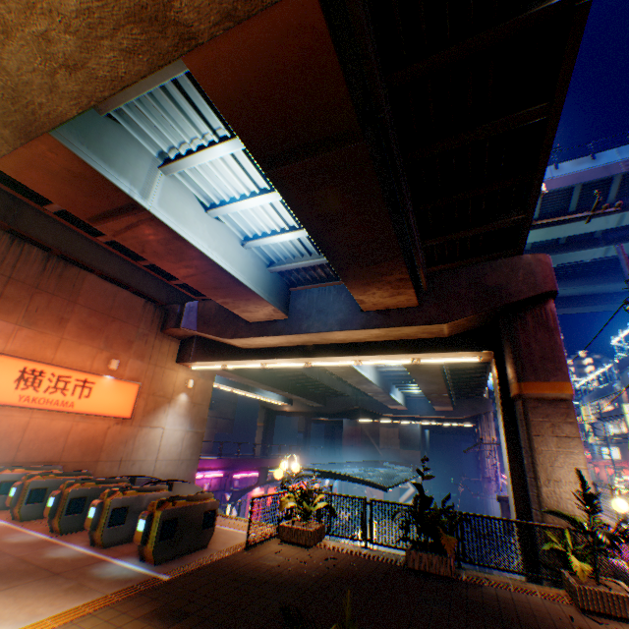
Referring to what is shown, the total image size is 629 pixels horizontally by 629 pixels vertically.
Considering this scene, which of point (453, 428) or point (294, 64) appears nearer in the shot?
point (294, 64)

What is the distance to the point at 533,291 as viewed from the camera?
10062 millimetres

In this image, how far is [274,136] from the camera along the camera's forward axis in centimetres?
555

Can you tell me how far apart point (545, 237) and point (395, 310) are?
28.2 m

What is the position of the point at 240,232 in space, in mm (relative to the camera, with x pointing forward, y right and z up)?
(10938, -2581, 2854)

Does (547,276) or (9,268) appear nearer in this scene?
(547,276)

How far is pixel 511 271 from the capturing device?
10.6m

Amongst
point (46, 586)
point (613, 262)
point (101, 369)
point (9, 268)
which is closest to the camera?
point (46, 586)

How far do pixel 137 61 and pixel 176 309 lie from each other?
14.4 m

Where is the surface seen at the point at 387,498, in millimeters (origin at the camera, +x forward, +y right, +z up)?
(46406, 10804, -27191)

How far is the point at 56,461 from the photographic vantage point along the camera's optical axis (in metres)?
11.9

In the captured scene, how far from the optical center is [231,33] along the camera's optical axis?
419 cm

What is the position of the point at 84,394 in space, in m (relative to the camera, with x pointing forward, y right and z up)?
(12.84, -9.41, -3.27)

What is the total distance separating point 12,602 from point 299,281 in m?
11.5

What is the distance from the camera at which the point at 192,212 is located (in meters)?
9.00

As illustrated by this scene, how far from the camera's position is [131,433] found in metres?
14.7

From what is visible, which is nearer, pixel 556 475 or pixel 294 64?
pixel 294 64

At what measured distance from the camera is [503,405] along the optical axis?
1047 cm

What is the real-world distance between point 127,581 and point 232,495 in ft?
68.4

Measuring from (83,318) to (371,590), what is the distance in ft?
45.9

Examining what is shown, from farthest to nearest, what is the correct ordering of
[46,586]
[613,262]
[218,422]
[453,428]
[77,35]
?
[218,422]
[453,428]
[613,262]
[46,586]
[77,35]

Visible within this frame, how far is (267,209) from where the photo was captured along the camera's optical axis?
32.0 feet

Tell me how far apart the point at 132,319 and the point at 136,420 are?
15.7 ft
